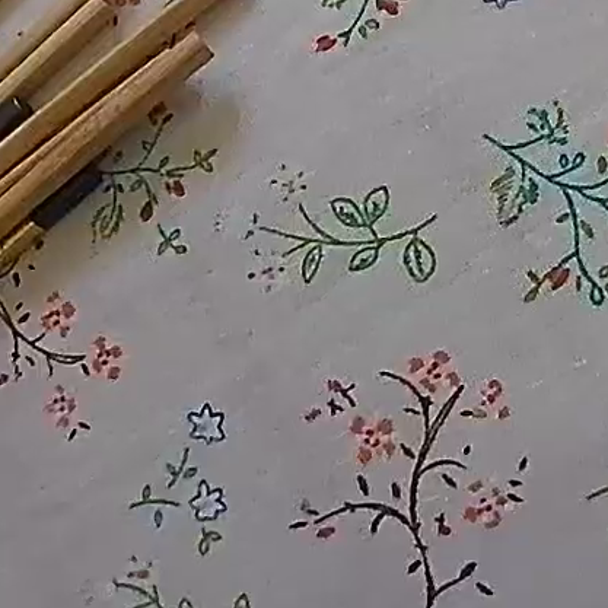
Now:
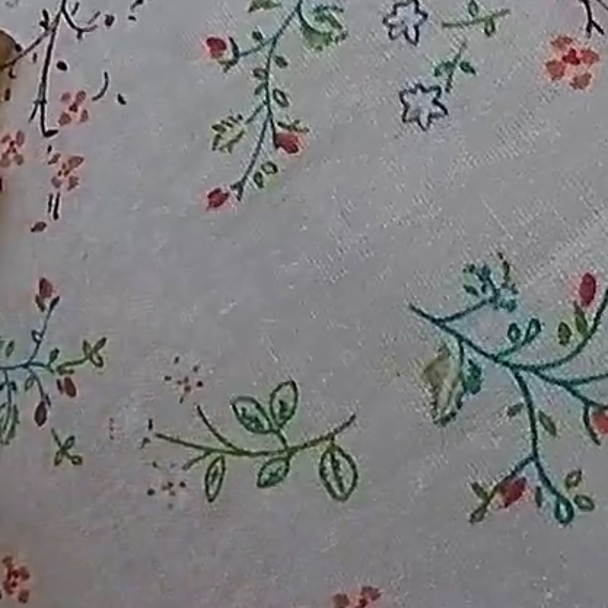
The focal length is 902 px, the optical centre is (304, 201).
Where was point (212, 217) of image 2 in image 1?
[319, 58]
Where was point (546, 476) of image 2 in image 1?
[584, 268]
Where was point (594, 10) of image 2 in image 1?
out of view
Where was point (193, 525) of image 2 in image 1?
[286, 303]
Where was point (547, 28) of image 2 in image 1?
out of view
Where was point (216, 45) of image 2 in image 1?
out of view
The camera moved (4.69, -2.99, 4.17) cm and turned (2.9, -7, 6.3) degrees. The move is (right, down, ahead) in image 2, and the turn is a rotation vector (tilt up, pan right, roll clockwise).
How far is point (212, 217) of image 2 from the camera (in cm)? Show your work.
Match in image 1: (319, 58)
Lens distortion: small
Corrected for the turn = (319, 58) rotated by (-2.9, 7, -6.3) degrees = (416, 97)
Disparity in x = 416 - 212 = 204 px
Pixels from centre = 416 - 304 = 112 px
Depth = (focal length · move right - pixels from centre · move ahead) / disparity = (902 · 4.69 - 112 · 4.17) / 204 = (4230.38 - 467.04) / 204 = 3763.34 / 204 = 18.4 cm
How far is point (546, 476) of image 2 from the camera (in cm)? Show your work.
Match in image 1: (584, 268)
Lens distortion: too large to triangulate
Depth by eye ≈ 14.2 cm
